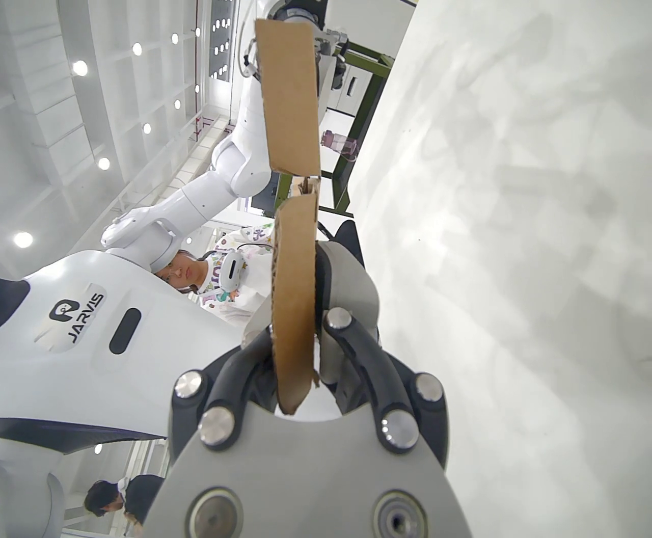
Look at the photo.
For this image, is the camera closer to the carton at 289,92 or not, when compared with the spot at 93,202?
yes
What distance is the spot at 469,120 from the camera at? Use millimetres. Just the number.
288
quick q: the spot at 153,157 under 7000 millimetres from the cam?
yes
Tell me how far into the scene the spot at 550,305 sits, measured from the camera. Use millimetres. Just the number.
177
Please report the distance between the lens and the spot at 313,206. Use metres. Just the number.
0.086
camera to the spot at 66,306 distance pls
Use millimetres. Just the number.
295
